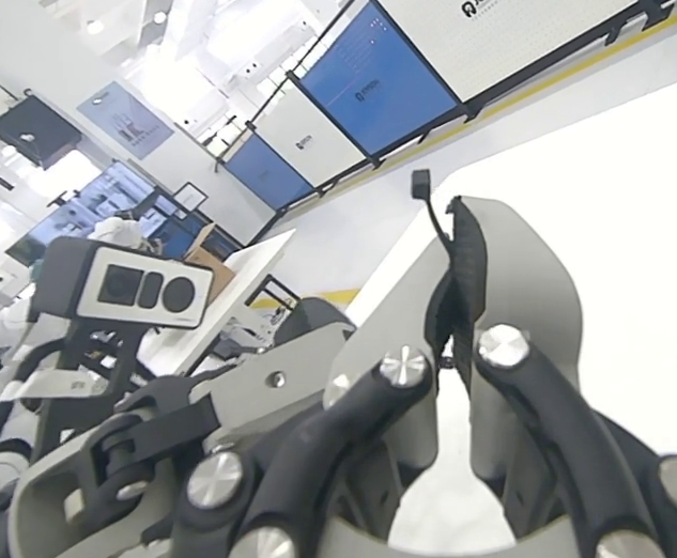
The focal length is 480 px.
What's the distance from my viewpoint to the spot at x=568, y=39? Answer: 2.15 m
What's the distance from my viewpoint to the spot at x=254, y=227? Answer: 4.94 m
What's the distance from my viewpoint to the spot at x=400, y=429? Answer: 0.09 m
What's the distance from my viewpoint to the spot at x=39, y=94? Answer: 4.02 m
